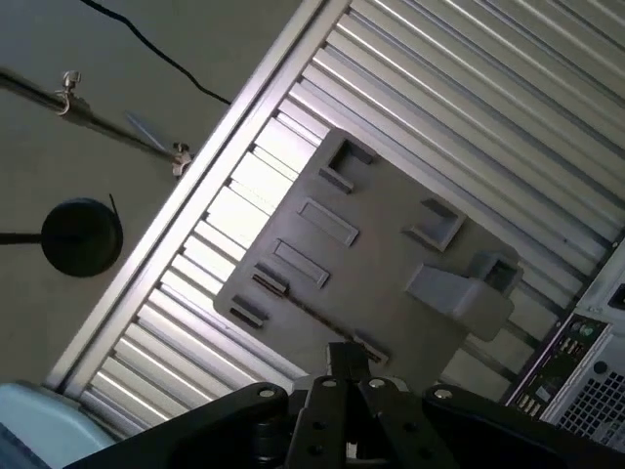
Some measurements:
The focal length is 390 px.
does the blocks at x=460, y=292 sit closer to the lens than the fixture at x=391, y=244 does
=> yes
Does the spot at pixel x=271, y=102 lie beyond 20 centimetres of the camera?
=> yes
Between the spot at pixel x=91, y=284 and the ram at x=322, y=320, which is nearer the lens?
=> ram at x=322, y=320
